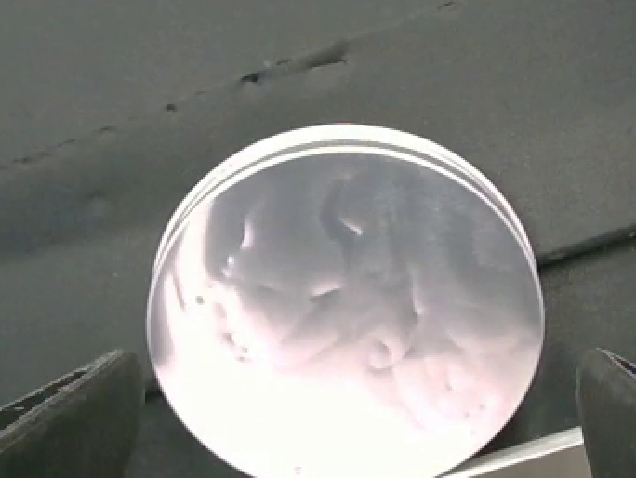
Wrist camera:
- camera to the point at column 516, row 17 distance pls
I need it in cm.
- 16.4 cm.
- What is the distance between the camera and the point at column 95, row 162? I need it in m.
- 0.179 m.
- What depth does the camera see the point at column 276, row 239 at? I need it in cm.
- 15.2 cm.
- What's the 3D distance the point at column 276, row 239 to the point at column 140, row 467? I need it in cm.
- 7.4 cm.
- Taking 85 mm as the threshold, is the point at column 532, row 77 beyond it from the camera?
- Yep.
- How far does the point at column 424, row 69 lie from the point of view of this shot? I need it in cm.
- 16.7 cm.
